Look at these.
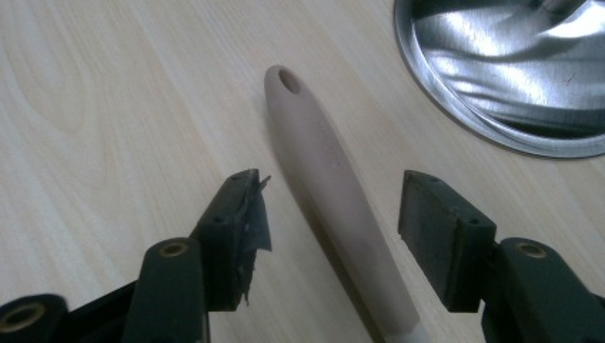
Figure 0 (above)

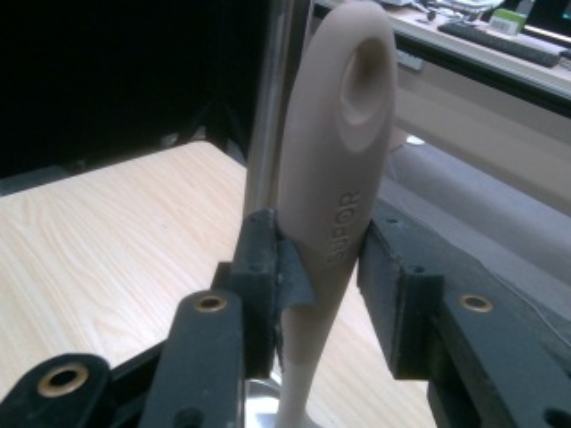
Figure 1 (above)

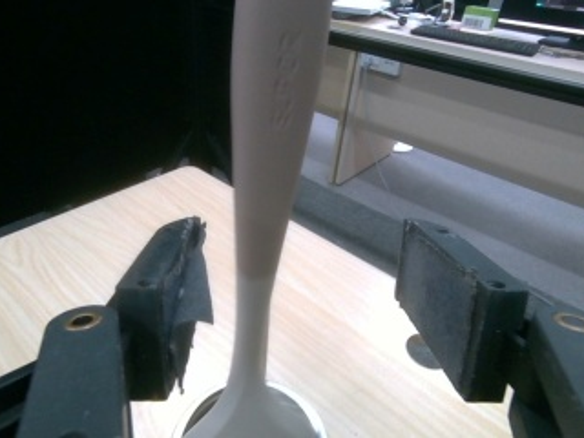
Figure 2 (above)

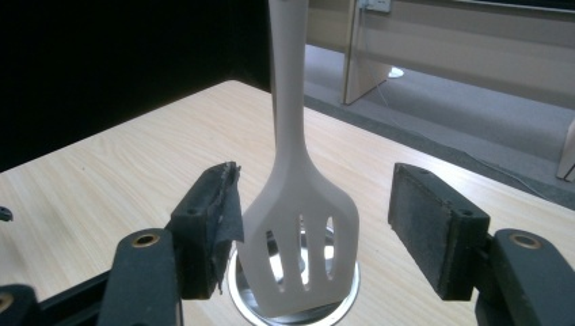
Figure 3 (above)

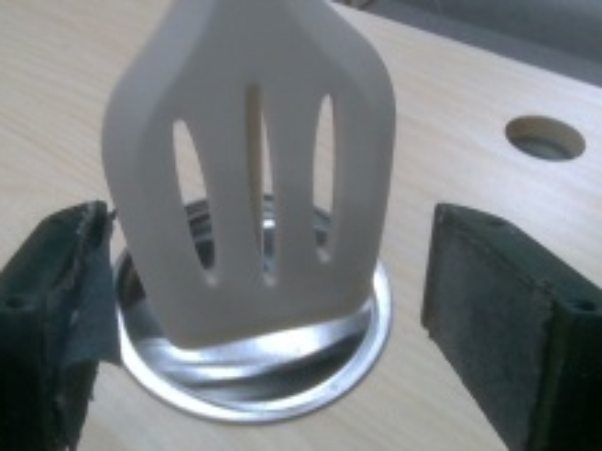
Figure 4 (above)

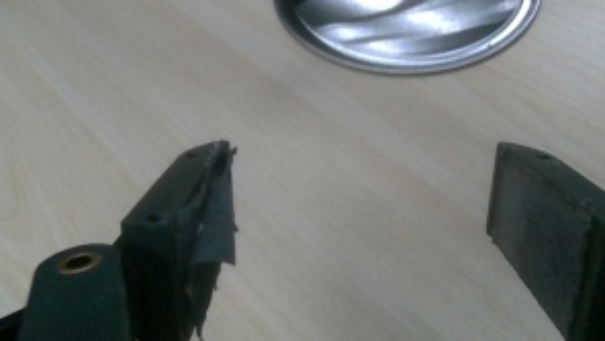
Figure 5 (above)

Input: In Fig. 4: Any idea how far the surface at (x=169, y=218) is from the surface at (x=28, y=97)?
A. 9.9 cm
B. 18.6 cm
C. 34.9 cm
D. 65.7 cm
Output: C.
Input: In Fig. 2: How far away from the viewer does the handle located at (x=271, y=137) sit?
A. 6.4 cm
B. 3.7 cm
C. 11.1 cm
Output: C.
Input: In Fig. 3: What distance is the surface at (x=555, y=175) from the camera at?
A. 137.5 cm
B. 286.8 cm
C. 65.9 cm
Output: A.
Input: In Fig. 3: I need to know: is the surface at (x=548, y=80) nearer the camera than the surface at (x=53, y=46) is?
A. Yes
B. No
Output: B.
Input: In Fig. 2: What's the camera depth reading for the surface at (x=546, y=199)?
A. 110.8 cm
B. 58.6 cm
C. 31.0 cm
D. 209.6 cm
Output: D.
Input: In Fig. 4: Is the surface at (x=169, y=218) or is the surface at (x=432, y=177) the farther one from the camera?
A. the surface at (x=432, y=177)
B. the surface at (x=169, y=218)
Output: A.
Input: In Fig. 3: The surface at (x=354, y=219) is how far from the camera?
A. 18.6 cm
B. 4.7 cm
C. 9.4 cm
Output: A.
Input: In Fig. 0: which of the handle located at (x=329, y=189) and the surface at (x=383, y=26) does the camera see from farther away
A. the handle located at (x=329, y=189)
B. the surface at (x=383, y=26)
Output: B.
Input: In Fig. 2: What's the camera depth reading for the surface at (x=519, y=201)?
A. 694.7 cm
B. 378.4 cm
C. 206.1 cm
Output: C.
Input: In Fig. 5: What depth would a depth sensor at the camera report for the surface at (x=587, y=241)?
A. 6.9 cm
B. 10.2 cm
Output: A.
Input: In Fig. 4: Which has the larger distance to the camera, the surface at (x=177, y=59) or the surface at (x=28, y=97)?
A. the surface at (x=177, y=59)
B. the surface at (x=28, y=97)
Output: B.
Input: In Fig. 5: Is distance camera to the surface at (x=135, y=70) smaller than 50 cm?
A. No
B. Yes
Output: B.
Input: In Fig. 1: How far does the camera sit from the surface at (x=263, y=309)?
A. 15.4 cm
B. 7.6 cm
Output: B.
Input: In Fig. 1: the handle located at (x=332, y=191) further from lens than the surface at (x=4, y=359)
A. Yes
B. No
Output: B.
